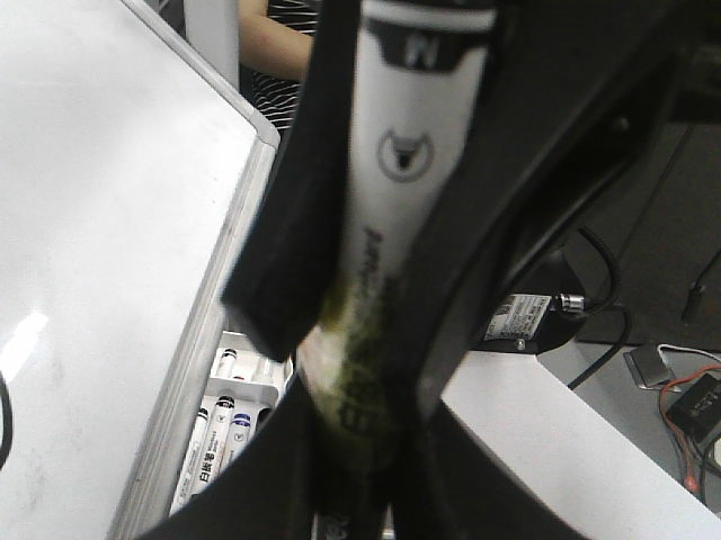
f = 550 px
<question>Could you estimate how much farther point (215, 119) is from the camera than point (447, 417)?</question>
<answer>~30.5 centimetres.</answer>
<question>Which is closer to where the photo was taken from, point (545, 252) or point (515, 47)?</question>
<answer>Point (515, 47).</answer>
<question>Depth ordering question: point (10, 241) in front of point (158, 26) relative to the camera? (yes/no)</question>
<answer>Yes.</answer>
<question>I need the actual distance from point (515, 47) to point (447, 417), not the on-screen one.</question>
<answer>~5.7 centimetres.</answer>
<question>Point (10, 241) and point (375, 61): distance?</question>
<answer>~21.5 centimetres.</answer>
<question>How far off is point (375, 61) from whoever took this picture?</question>
<answer>~6.3 centimetres.</answer>
